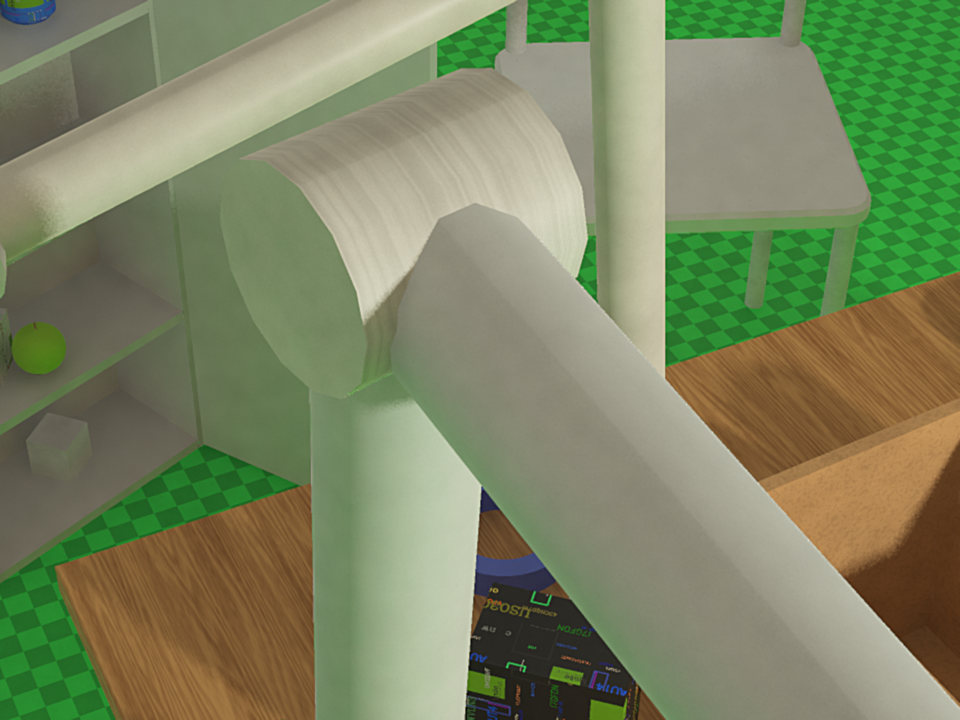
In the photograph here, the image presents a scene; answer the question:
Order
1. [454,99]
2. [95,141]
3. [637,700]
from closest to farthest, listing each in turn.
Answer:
[454,99] < [95,141] < [637,700]

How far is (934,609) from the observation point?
4.360 ft

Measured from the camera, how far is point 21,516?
246.1 centimetres

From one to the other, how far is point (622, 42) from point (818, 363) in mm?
642

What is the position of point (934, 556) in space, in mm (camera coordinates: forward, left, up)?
(1292, -317, -137)

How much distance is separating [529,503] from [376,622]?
207mm

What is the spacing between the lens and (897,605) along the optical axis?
130.6 cm

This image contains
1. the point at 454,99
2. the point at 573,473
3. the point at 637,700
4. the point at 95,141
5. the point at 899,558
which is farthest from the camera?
the point at 899,558

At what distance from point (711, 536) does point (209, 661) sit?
810 millimetres

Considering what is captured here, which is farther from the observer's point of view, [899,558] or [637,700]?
[899,558]

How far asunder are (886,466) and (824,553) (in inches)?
2.84

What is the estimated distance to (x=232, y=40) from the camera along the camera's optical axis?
211.1 centimetres

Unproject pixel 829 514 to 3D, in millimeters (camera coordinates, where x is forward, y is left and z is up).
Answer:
(1190, -225, -99)

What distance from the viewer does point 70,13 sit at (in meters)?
2.11

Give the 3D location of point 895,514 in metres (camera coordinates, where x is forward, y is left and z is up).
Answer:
(1.232, -0.276, -0.103)

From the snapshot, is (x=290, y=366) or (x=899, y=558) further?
(x=899, y=558)

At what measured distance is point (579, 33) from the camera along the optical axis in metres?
3.47

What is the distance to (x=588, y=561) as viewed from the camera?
58.3 cm

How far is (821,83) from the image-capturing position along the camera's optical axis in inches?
97.49

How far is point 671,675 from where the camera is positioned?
0.56 m

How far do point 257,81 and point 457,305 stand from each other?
311mm

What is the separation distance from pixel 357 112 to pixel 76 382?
5.646ft
